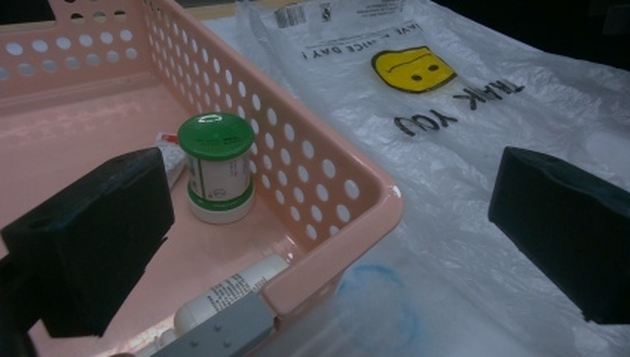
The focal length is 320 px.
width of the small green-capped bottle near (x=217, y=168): 3.2 centimetres
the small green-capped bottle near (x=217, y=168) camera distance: 16.8 centimetres
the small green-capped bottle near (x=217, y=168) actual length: 6.5 centimetres
